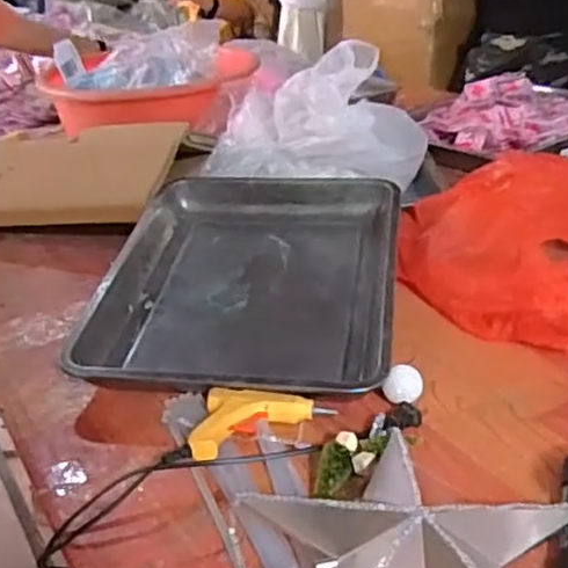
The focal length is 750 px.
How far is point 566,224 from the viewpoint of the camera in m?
0.93

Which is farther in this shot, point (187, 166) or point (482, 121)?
point (482, 121)

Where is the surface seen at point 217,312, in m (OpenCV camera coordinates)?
(-0.080, 0.035, 0.885)

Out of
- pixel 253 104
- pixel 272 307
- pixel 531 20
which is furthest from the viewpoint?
pixel 531 20

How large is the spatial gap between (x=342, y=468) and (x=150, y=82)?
95.6 cm

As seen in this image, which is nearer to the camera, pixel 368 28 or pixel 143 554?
pixel 143 554

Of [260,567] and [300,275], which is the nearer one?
[260,567]

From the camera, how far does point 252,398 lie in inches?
27.78

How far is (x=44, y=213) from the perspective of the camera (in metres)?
1.17

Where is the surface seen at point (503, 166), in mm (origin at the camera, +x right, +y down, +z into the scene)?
(297, -157, 1027)

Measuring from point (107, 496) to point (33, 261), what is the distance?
549mm

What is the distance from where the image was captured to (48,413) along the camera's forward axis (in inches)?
29.05

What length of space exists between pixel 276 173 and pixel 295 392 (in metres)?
0.47

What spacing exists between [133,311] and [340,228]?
31.4 cm

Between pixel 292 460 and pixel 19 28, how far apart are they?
178.6cm

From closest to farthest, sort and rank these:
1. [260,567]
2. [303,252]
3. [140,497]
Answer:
[260,567] < [140,497] < [303,252]

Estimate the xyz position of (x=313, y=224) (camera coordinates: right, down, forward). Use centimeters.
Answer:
(4.1, -8.2, 104.7)

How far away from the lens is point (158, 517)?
1.990ft

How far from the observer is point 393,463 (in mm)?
604

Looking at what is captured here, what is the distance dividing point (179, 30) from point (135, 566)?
40.34 inches

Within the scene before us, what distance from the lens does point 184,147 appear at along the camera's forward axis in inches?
44.62

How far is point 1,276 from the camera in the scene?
104.4cm

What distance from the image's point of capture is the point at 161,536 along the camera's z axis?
0.59 meters
